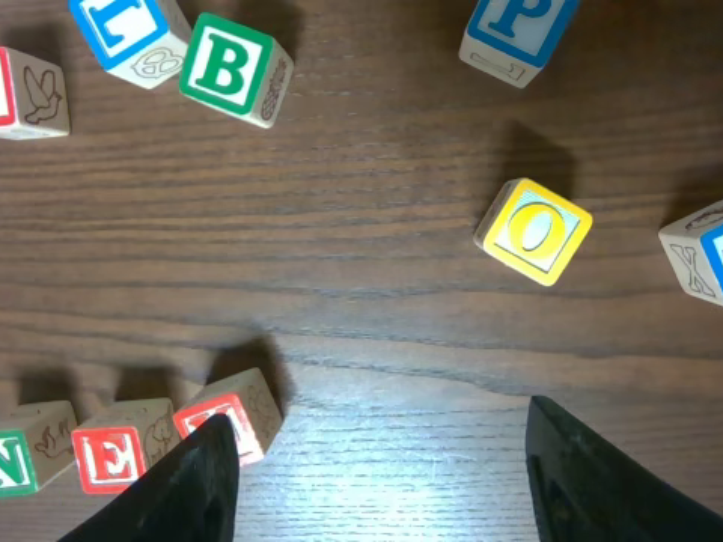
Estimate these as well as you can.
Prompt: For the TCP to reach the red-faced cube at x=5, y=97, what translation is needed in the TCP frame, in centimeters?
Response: Left: 14.0 centimetres, up: 5.4 centimetres, forward: 12.5 centimetres

